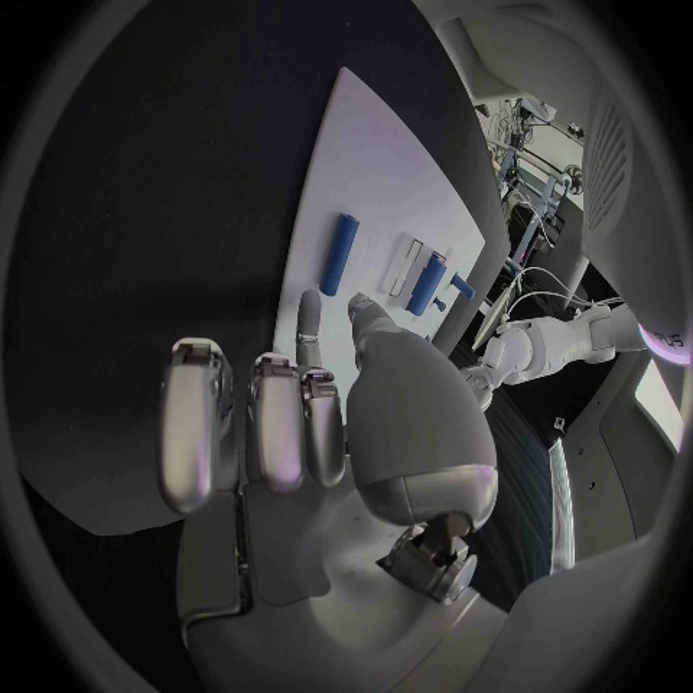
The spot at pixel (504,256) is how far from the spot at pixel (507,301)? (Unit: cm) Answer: 93.0
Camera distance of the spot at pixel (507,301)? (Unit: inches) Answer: 44.4
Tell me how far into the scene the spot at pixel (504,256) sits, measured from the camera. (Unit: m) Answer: 0.497
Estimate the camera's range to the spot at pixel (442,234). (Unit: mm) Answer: 213
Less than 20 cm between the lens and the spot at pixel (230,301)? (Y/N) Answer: Y
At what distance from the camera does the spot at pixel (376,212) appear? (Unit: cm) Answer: 14.4
